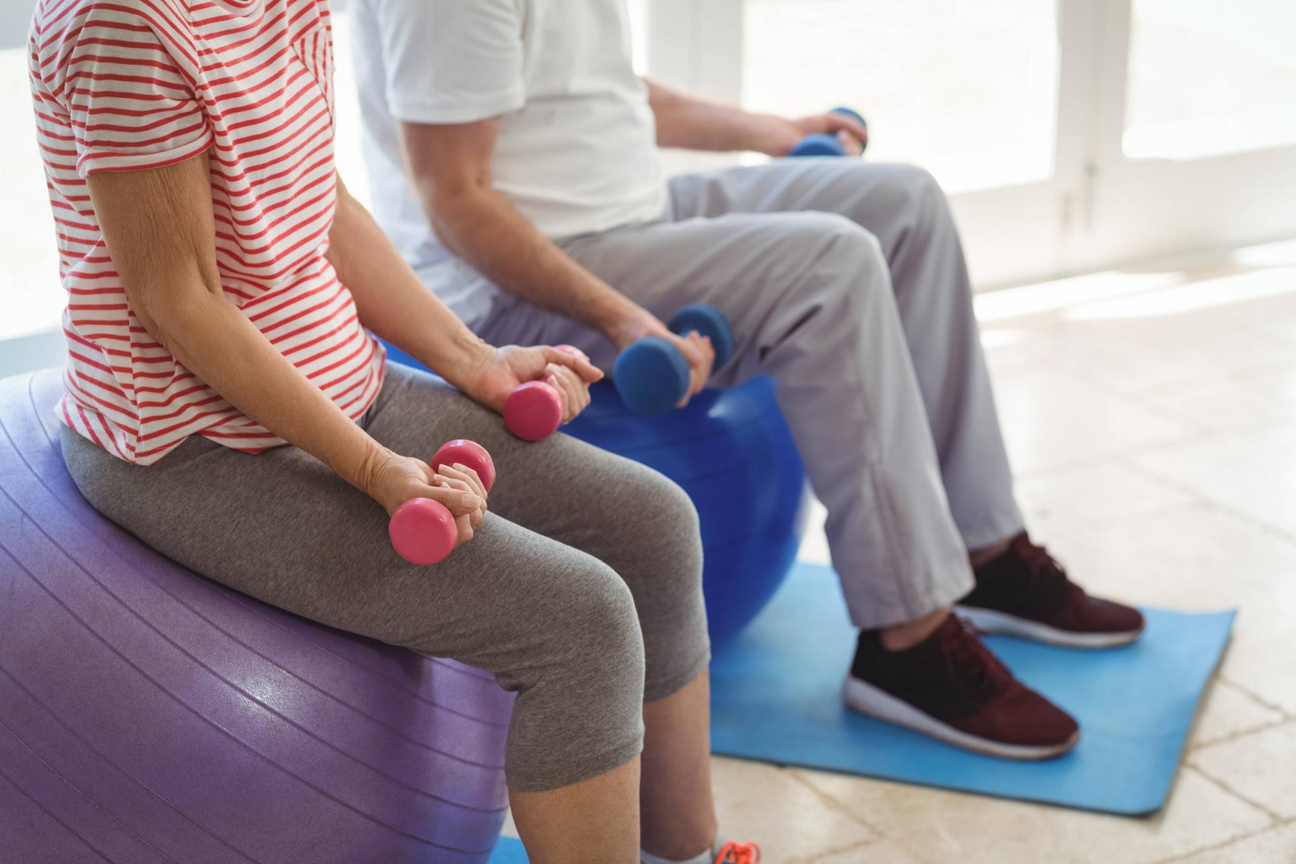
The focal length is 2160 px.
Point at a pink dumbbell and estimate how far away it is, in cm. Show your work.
Location: (433, 517)
Edge pixels: (405, 559), (477, 443)
Apparent span = √((477 − 405)² + (559 − 443)²) = 137 px
True span ≈ 13.5 cm
Distance from the camera = focal length × true span / apparent span = 2160 × 13.5 / 137 = 212.8 cm
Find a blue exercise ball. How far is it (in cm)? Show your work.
Location: (721, 484)
Edge pixels: (609, 383), (780, 583)
Apparent span = √((780 − 609)² + (583 − 383)²) = 263 px
True span ≈ 35.2 cm
Distance from the camera = focal length × true span / apparent span = 2160 × 35.2 / 263 = 289.1 cm
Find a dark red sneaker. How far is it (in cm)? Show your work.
Location: (956, 694)
Edge pixels: (856, 658), (1078, 738)
Apparent span = √((1078 − 856)² + (738 − 658)²) = 236 px
True span ≈ 32.3 cm
Distance from the camera = focal length × true span / apparent span = 2160 × 32.3 / 236 = 295.6 cm
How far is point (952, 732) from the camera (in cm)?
294.6
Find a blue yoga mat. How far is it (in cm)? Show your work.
Location: (1085, 686)
Edge pixels: (712, 689), (1190, 720)
Apparent span = √((1190 − 712)² + (720 − 689)²) = 479 px
True span ≈ 67.4 cm
Distance from the camera = focal length × true span / apparent span = 2160 × 67.4 / 479 = 303.9 cm
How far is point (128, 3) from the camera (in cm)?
212.4
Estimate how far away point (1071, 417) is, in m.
4.06
